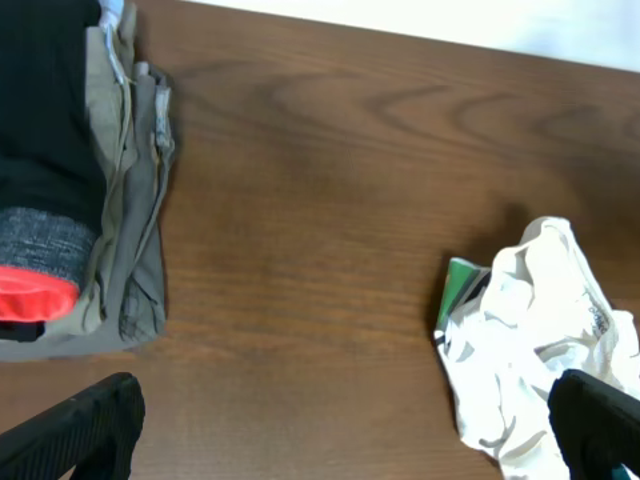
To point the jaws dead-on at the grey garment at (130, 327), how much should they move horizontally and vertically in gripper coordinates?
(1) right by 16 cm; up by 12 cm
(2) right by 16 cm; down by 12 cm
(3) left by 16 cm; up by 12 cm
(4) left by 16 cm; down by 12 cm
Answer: (4)
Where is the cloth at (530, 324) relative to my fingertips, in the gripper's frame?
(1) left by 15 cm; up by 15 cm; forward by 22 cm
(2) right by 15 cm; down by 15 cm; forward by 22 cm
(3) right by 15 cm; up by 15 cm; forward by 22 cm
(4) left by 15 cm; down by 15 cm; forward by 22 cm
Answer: (2)
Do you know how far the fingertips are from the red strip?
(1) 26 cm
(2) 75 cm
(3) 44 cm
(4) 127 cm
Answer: (1)
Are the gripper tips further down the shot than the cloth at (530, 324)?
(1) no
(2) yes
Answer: (2)
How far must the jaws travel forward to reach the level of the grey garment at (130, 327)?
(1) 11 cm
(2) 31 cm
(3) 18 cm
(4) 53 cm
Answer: (3)
